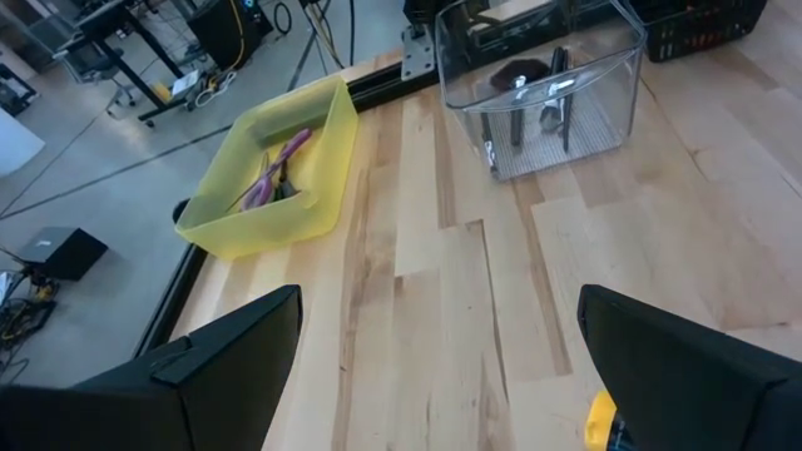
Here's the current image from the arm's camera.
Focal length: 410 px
Can you tell me how I should move the hand, sideways, vertically and forward or back, to get to the black basket at (x=692, y=25)?
Options: 262 mm to the left, 107 mm up, 329 mm forward | 262 mm to the left, 107 mm down, 329 mm forward | 262 mm to the right, 107 mm down, 329 mm forward | 262 mm to the right, 107 mm up, 329 mm forward

262 mm to the right, 107 mm up, 329 mm forward

